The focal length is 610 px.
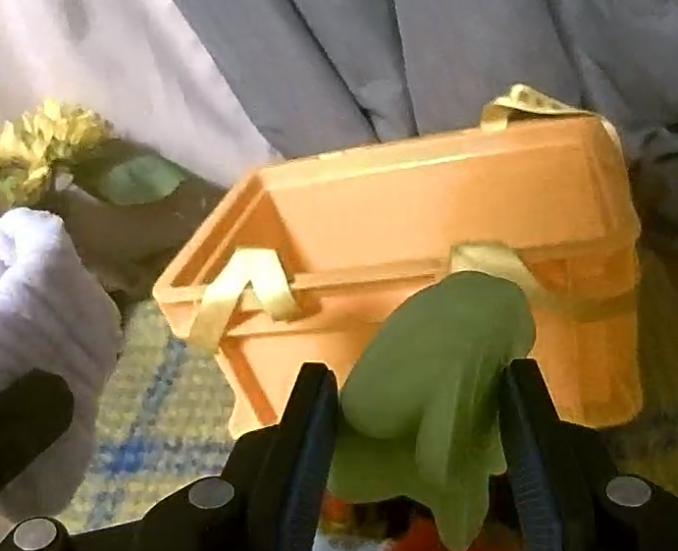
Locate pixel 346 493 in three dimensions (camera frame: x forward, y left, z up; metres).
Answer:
(0.124, -0.001, -0.046)

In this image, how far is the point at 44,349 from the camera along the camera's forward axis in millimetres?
151

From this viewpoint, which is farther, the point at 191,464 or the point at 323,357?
the point at 191,464

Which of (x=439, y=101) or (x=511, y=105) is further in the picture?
(x=439, y=101)

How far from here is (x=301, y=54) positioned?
1.558 ft

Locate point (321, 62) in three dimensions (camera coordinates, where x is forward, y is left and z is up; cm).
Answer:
(48.3, 1.7, 17.6)

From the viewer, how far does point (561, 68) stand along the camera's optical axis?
0.435 metres

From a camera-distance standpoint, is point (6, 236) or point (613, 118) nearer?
point (6, 236)

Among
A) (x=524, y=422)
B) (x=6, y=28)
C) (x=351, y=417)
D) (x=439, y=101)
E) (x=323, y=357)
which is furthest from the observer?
(x=6, y=28)

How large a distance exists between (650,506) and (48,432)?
0.446ft

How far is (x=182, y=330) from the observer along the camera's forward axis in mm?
377

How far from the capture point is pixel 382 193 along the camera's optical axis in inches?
18.95

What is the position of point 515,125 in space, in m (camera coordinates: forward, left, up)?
(0.431, -0.131, 0.112)

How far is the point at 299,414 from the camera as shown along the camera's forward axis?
0.100 meters

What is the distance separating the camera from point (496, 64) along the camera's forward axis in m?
0.426

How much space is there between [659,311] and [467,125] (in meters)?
0.213

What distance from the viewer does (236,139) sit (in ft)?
2.010

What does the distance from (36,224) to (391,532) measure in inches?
9.38

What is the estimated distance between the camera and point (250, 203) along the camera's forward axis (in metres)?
0.483

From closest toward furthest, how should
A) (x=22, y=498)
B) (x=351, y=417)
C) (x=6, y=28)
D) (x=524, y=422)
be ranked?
(x=524, y=422) → (x=351, y=417) → (x=22, y=498) → (x=6, y=28)

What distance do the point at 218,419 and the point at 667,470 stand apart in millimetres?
329

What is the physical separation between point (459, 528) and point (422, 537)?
163 mm
